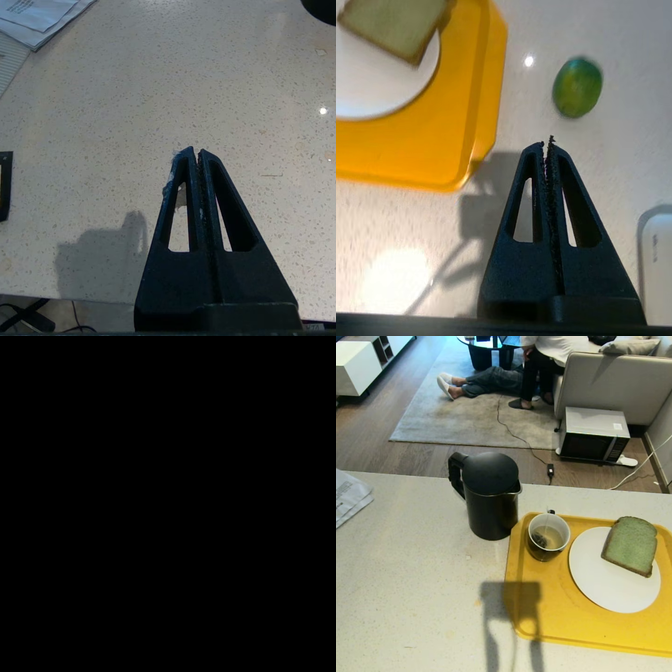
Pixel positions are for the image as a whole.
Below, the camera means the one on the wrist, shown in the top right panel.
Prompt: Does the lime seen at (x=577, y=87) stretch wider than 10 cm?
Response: no

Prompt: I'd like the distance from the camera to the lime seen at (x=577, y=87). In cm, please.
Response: 37.2 cm

